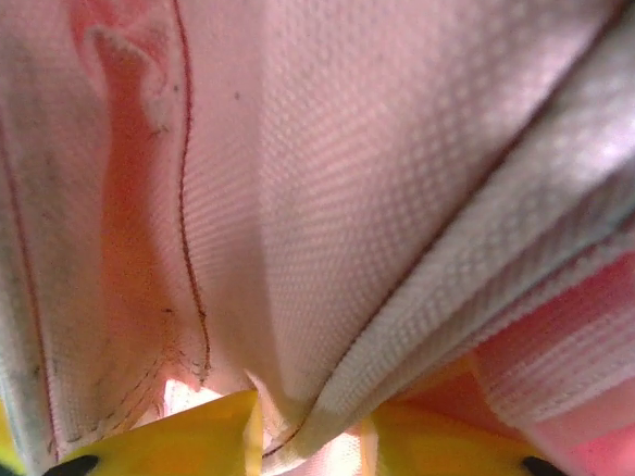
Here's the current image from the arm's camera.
Q: Depth to the spot at pixel (72, 100), please. Measure in millimetres.
A: 74 mm
Q: Depth to the spot at pixel (260, 145), please. Measure in millimetres.
A: 75 mm
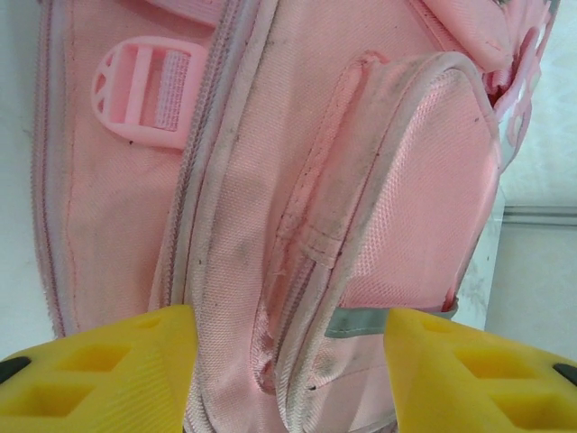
Q: Depth to the spot at pixel (63, 267), please. Measure in millimetres.
A: 131 mm
Q: Depth to the spot at pixel (499, 293), please. Measure in millimetres.
A: 678 mm
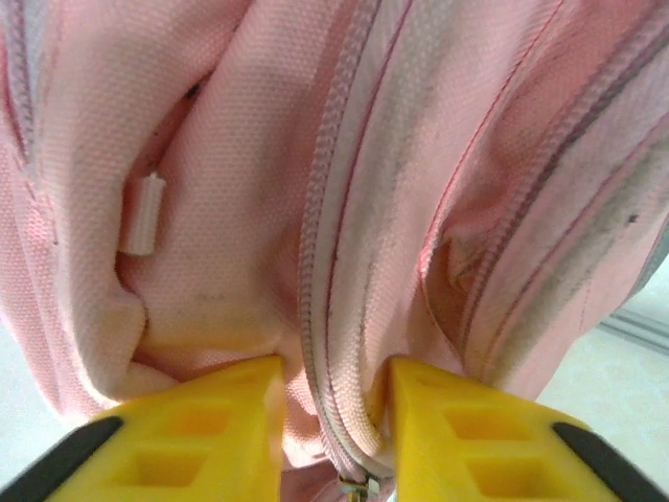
Q: Depth to the spot at pixel (249, 335), please. Measure in millimetres.
A: 86 mm
Q: Depth to the spot at pixel (374, 481), please. Measure in millimetres.
A: 97 mm
